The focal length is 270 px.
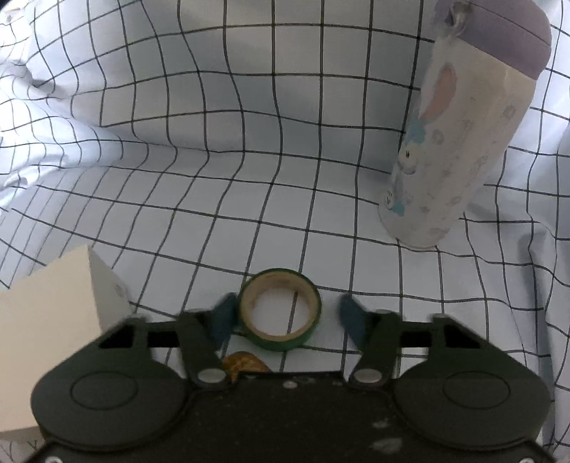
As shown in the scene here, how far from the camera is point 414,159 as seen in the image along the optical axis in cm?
15.9

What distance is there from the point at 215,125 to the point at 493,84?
199 millimetres

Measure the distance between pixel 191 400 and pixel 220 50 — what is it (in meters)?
0.200

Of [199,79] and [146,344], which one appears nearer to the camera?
[146,344]

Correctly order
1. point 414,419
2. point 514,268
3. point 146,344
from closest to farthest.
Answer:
point 414,419 → point 146,344 → point 514,268

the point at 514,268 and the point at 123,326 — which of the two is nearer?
the point at 123,326

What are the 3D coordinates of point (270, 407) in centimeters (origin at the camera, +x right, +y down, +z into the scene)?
(-0.4, 3.6, 4.6)

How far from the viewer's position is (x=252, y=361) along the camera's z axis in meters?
0.133

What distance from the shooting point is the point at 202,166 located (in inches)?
9.24

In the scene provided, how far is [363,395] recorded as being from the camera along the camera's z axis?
49mm

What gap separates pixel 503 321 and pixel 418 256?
87 mm

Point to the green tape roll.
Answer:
(281, 309)

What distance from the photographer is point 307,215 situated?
0.688 feet

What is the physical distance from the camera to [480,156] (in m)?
0.123

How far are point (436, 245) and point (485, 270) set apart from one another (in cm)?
4.9

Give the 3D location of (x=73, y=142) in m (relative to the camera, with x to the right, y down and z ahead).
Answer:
(-0.223, -0.095, 0.190)

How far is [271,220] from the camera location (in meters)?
0.206

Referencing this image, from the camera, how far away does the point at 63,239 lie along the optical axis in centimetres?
18.3
